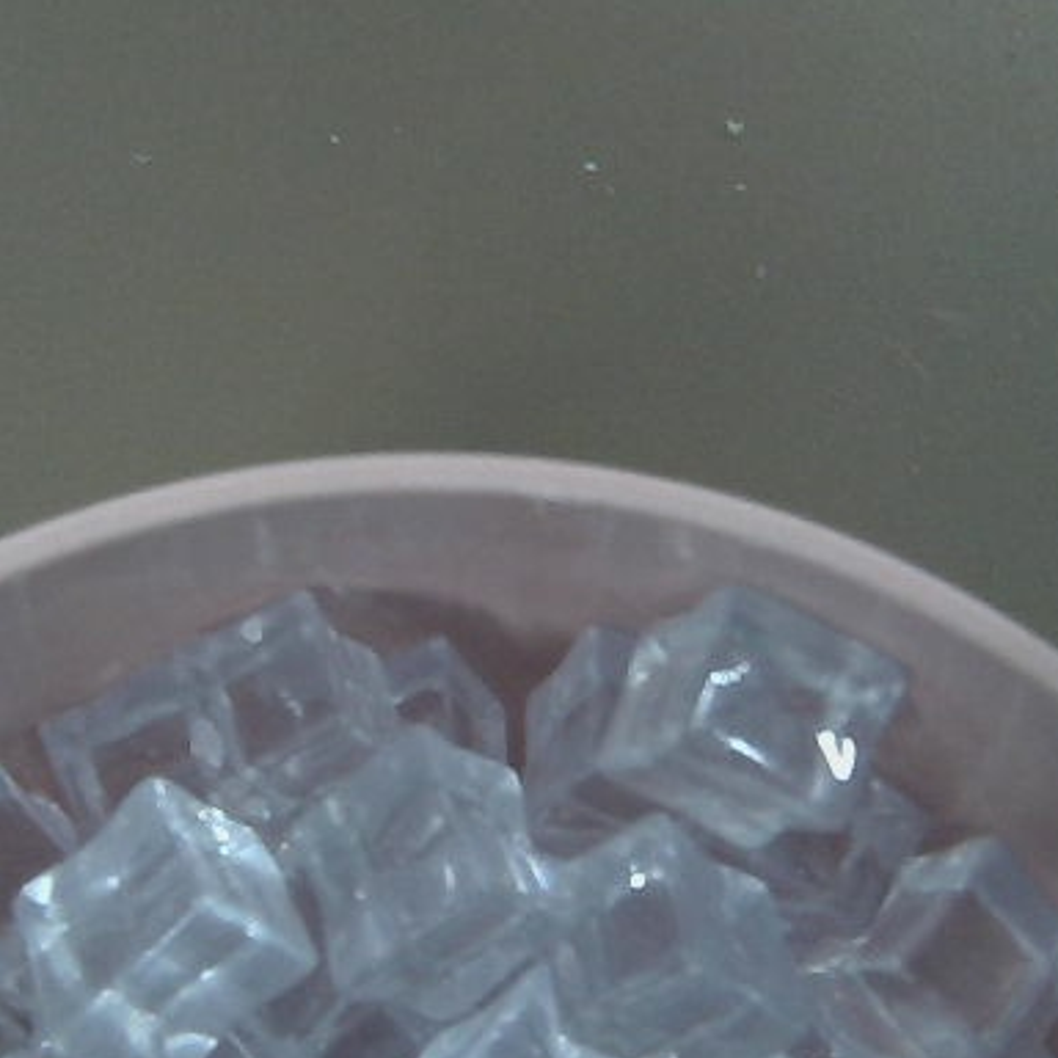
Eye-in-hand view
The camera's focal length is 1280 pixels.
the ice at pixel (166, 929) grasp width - 3 centimeters.
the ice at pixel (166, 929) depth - 14 centimeters.
